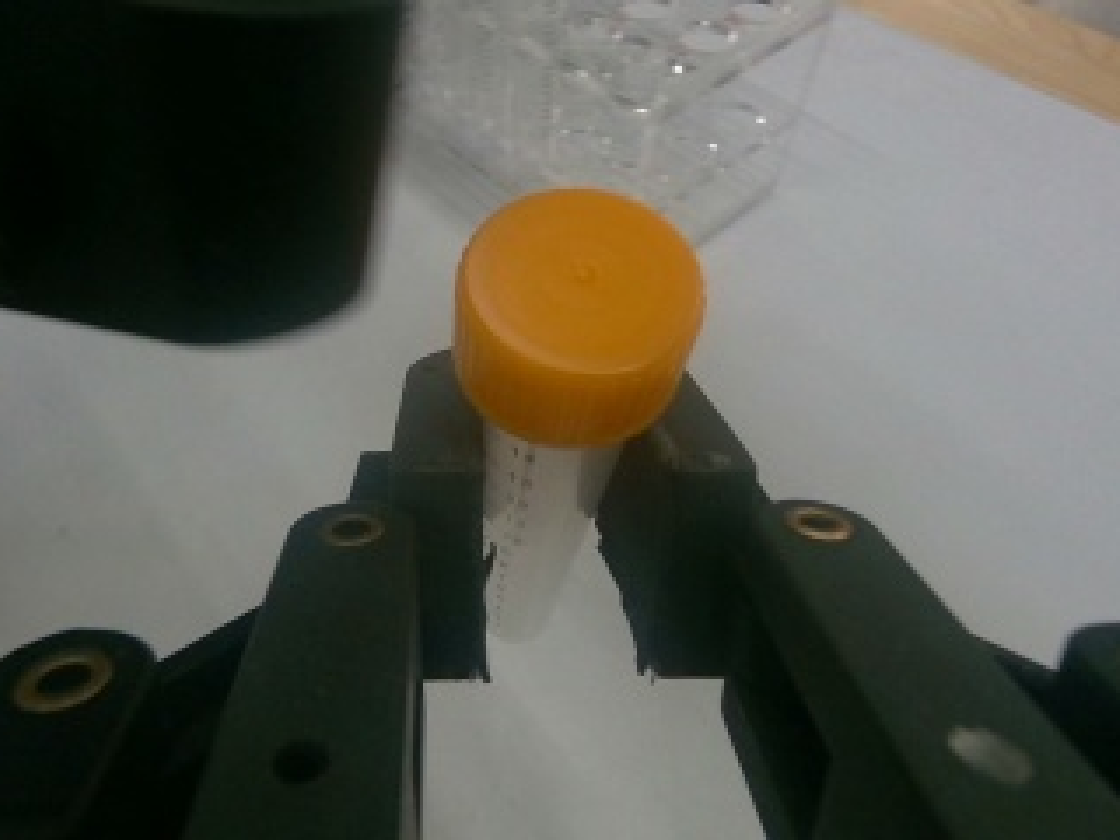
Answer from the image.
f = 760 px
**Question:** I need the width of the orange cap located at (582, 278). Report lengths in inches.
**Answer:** 0.9 inches

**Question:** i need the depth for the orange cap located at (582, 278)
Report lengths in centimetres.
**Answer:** 7.1 centimetres

